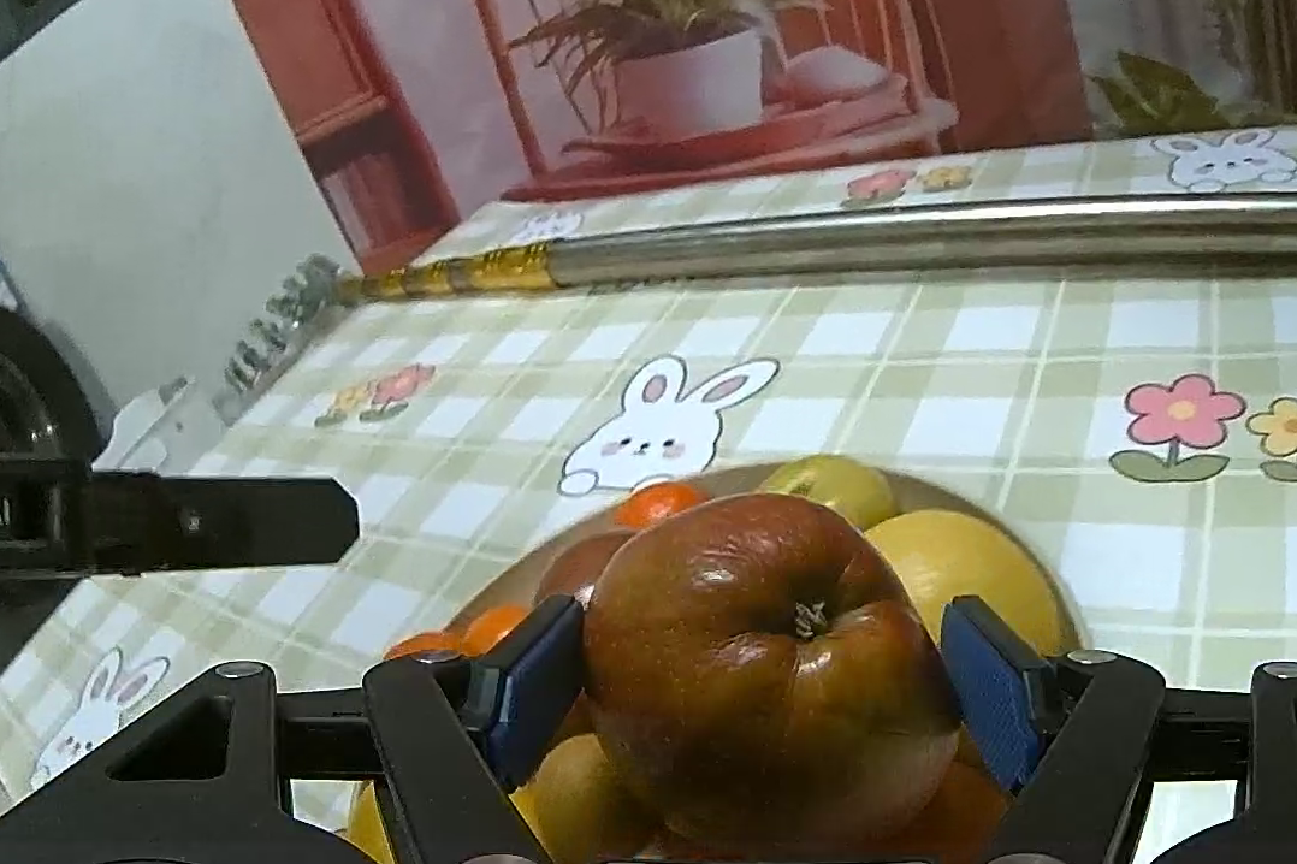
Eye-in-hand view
Edge to edge, the fruit near (769, 688) spans two inches.
